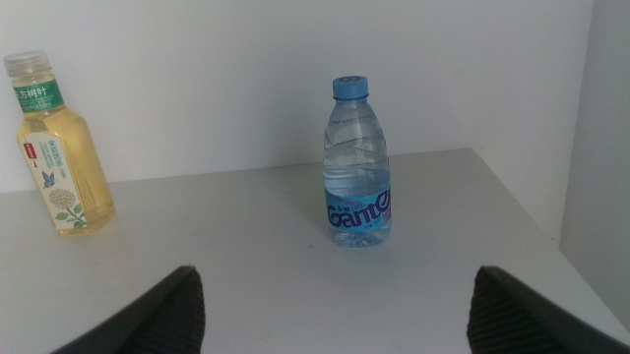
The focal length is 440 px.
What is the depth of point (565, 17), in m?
0.557
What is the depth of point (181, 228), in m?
0.508
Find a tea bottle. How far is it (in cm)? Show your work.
Location: (57, 145)
Edge pixels: (22, 53), (88, 231)
Apparent span = √((88 - 22)² + (231 - 53)²) = 190 px
Real span ≈ 20.4 cm
Depth = focal length × real span / apparent span = 440 × 20.4 / 190 = 47.2 cm
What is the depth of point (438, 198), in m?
0.519
